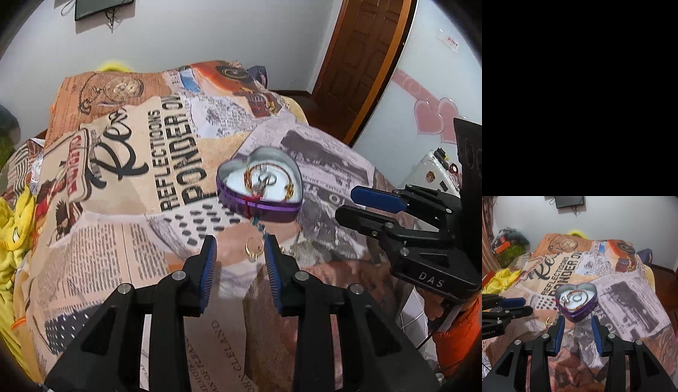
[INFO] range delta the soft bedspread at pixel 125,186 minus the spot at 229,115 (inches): -5.6
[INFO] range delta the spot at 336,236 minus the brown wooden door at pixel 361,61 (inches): -37.6
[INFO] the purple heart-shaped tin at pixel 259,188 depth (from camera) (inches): 8.2
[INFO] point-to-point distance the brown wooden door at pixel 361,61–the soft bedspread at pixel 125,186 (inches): 81.5
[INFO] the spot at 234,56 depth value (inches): 48.3
